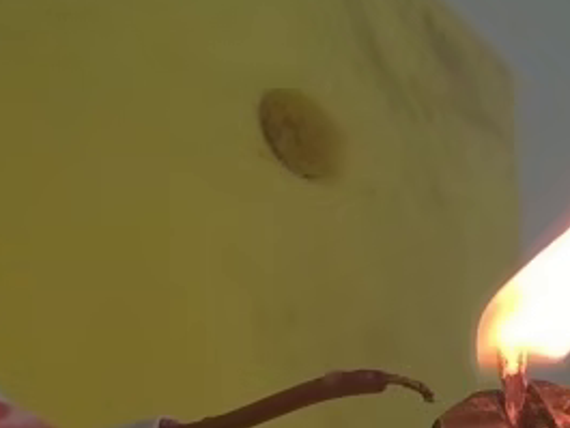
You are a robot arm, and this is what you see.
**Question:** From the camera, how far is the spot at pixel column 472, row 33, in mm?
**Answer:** 482 mm.

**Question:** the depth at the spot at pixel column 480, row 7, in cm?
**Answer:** 50.5 cm.

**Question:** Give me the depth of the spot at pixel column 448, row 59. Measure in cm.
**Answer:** 44.7 cm.

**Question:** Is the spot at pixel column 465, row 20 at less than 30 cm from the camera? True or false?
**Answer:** False.

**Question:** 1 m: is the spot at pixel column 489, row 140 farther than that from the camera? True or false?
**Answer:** False.

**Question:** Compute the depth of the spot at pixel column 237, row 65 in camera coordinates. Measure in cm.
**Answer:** 31.8 cm.

